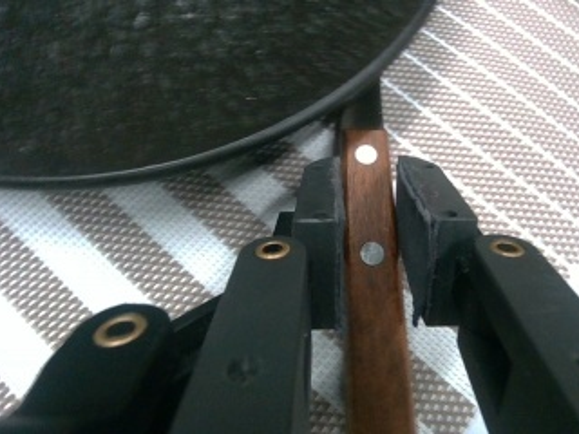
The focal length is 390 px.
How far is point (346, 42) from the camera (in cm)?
10.5
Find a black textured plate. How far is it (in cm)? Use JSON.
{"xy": [122, 89], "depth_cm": 10.2}
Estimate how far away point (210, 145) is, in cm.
8.9
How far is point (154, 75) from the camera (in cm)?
10.5
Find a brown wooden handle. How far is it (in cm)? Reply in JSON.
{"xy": [380, 407], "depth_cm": 8.0}
